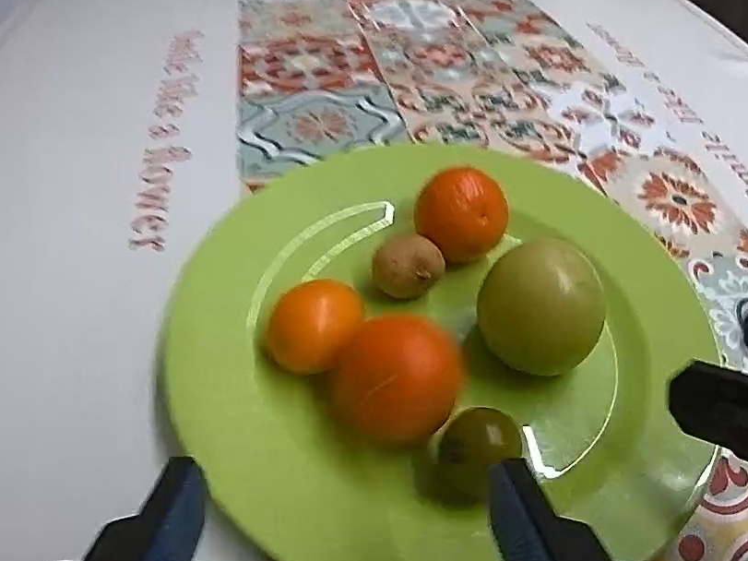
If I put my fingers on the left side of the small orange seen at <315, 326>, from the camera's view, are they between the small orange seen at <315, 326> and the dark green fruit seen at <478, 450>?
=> no
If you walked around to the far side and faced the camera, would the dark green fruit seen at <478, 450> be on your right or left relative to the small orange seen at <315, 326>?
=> left
